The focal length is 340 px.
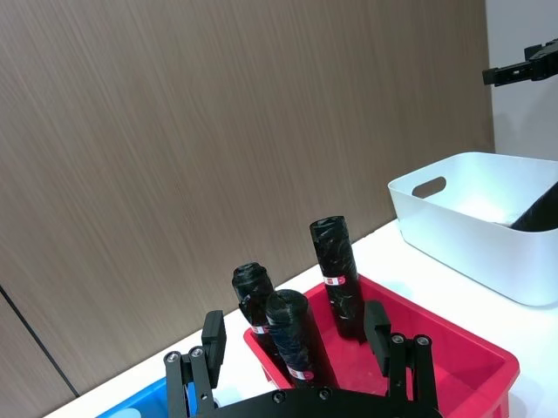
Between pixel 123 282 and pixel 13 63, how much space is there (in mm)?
321

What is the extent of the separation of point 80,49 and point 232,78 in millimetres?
207

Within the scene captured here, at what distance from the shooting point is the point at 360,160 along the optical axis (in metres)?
0.677

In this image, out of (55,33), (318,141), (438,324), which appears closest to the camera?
(438,324)

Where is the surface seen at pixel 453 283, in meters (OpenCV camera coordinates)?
(0.257, 0.118, 0.506)

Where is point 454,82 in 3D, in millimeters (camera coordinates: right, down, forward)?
(383, -268, 749)

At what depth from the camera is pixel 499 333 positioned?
1.329 feet

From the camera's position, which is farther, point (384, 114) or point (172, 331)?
point (384, 114)

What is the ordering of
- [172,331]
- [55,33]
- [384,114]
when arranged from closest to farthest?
[55,33]
[172,331]
[384,114]

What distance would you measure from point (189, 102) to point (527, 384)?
537 mm

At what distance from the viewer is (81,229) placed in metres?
0.481

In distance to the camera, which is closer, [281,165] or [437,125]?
[281,165]

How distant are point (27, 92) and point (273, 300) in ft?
1.316

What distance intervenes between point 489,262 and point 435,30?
0.504 metres

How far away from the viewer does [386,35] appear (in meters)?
0.646

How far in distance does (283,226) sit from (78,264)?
1.078 ft

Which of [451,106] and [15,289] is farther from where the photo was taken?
[451,106]

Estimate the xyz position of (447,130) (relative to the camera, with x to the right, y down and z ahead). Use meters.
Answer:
(0.376, -0.166, 0.769)

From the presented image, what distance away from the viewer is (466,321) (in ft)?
1.433

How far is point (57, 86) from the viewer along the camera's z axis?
1.438 ft

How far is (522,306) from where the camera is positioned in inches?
16.86

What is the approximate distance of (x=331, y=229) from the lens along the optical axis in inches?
16.54

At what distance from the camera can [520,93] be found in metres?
0.752
